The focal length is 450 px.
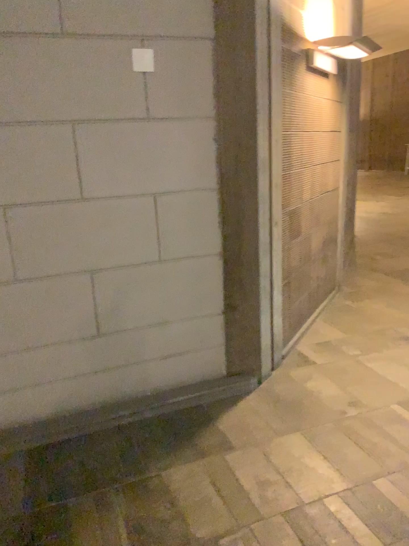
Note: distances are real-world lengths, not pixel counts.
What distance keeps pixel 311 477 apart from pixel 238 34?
2.27 meters

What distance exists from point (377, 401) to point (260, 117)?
1784 mm

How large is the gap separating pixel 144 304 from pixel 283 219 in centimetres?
109

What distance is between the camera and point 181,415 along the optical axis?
2631 millimetres

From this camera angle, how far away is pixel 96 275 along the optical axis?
2574 mm

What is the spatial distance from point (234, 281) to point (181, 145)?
0.88m

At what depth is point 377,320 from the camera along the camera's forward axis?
3.93 metres

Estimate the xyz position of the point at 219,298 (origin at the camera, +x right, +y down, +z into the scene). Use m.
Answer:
(0.10, 0.20, 2.89)

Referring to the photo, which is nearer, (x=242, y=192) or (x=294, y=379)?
(x=242, y=192)

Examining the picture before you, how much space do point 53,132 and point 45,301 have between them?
0.90 m

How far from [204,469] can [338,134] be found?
328 centimetres

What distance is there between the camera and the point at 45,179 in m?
2.35

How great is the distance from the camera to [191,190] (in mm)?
2660

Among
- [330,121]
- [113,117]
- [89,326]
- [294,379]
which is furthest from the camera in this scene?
[330,121]

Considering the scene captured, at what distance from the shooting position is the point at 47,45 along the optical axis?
221cm

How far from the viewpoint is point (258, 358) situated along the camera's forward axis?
2930mm

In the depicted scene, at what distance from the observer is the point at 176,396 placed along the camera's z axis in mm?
2777

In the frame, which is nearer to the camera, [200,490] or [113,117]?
[200,490]

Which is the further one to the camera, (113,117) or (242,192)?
(242,192)

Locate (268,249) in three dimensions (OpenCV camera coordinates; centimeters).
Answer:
(41, -11, 283)

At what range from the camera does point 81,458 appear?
2301 millimetres

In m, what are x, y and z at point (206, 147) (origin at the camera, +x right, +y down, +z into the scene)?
(0.02, -0.70, 2.64)

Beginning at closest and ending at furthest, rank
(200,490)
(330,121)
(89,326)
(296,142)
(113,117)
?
(200,490), (113,117), (89,326), (296,142), (330,121)
